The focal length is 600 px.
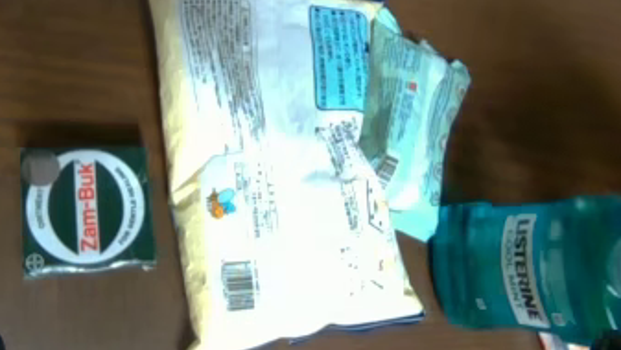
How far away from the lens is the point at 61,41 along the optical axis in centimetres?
31.8

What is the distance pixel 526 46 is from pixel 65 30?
1.041ft

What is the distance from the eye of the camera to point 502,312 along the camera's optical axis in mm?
325

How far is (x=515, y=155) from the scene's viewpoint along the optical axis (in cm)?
42.3

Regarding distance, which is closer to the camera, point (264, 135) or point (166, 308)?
point (264, 135)

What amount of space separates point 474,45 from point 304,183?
0.19m

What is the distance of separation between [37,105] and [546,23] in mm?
360

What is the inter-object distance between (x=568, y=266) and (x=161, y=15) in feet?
0.76

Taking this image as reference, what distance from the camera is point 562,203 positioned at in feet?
1.00

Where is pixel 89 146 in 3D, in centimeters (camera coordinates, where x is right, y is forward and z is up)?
(-11.9, 31.7, 1.5)

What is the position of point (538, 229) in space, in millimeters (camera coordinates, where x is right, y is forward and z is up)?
(114, 305, -27)

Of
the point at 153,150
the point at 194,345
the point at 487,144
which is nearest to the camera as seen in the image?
the point at 194,345

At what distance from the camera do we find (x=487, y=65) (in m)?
0.42

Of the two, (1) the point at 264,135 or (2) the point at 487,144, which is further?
(2) the point at 487,144

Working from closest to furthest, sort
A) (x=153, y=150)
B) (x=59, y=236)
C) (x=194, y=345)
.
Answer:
(x=59, y=236) < (x=194, y=345) < (x=153, y=150)

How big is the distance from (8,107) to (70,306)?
4.25 inches

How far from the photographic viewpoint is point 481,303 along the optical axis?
1.111 ft

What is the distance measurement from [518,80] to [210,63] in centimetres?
24.3

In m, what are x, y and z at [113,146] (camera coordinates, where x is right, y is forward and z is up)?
(-0.107, 0.321, 0.016)

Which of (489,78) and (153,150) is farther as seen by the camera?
(489,78)

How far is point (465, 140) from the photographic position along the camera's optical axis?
1.342 feet

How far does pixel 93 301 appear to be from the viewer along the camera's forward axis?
1.010 ft

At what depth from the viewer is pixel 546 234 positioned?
300mm
